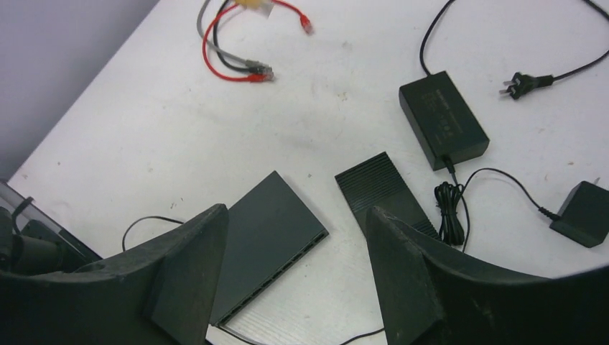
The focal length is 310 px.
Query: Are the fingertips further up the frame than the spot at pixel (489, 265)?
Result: Yes.
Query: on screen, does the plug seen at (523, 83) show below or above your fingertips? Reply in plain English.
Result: The plug seen at (523, 83) appears above the fingertips in the 2D image.
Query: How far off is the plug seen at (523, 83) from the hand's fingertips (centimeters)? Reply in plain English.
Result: Distance from the fingertips to the plug seen at (523, 83): 34.6 cm.
